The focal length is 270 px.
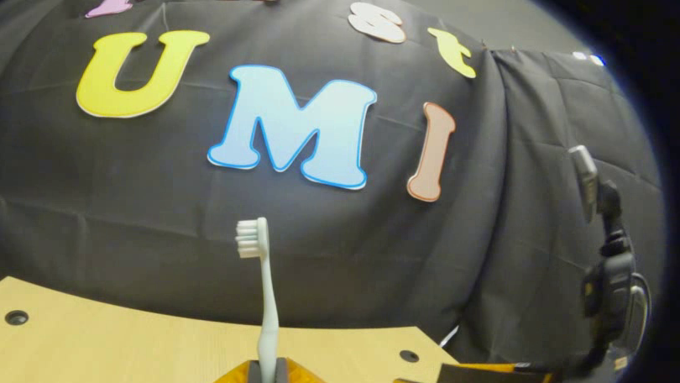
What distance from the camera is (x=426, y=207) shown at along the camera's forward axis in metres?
0.825

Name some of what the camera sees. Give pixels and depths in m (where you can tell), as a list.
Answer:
- toothbrush [266,301]
- desktop [82,376]: 0.167 m

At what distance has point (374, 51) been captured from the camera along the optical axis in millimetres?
791

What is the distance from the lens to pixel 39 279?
337 millimetres

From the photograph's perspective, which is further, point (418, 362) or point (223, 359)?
point (418, 362)

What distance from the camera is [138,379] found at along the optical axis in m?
0.236

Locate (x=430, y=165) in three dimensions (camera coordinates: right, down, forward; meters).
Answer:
(0.294, -0.102, 0.837)

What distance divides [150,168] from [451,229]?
92.3 centimetres

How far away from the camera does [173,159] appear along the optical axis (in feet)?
1.771

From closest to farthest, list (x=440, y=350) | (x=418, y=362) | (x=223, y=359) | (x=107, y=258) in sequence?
1. (x=223, y=359)
2. (x=107, y=258)
3. (x=418, y=362)
4. (x=440, y=350)

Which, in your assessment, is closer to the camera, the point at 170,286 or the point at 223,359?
the point at 223,359

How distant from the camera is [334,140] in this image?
2.313 feet

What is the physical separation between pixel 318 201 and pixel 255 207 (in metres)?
0.160

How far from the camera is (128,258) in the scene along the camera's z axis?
47.6 cm

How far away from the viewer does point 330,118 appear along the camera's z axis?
70.5 centimetres

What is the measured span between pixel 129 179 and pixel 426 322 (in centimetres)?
106.7

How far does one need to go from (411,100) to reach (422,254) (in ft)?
1.825

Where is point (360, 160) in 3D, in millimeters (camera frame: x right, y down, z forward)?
(58, -98, 732)
